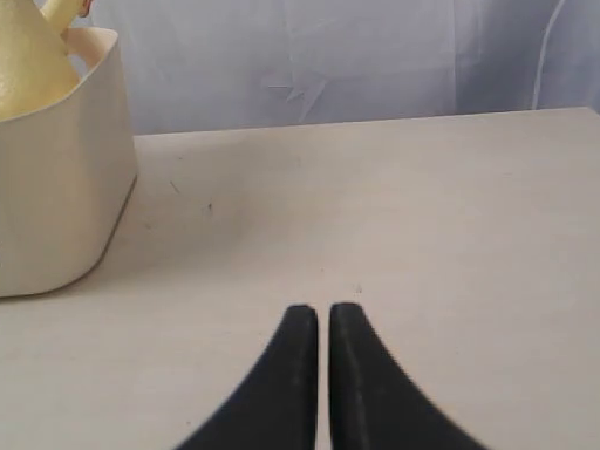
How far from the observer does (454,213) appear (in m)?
0.50

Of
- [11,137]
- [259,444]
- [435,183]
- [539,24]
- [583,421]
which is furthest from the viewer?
[539,24]

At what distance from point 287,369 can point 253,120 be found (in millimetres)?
737

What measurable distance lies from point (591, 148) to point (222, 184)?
378mm

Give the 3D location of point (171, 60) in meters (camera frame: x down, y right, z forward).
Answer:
(-0.219, -0.170, 0.766)

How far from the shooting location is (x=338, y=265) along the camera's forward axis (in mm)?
451

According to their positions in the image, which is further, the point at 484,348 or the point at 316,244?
the point at 316,244

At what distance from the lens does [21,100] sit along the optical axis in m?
0.41

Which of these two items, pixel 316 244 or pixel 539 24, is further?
pixel 539 24

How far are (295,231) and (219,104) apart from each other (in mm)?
362

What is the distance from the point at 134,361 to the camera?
38.3 cm

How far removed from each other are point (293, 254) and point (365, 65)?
1.255 feet

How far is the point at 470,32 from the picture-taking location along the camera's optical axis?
2.375 ft

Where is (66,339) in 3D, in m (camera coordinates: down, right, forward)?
(0.077, -0.157, 0.405)

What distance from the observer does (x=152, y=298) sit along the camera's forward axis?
1.429ft

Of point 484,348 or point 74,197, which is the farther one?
point 74,197

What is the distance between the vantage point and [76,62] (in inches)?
22.99

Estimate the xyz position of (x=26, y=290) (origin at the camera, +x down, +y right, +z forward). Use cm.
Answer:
(4.7, -19.9, 43.7)

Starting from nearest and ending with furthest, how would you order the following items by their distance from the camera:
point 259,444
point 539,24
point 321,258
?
point 259,444
point 321,258
point 539,24

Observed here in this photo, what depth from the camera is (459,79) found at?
758mm

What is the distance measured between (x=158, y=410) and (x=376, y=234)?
0.22 m

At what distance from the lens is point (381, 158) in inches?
23.40

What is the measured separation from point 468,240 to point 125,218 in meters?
0.30
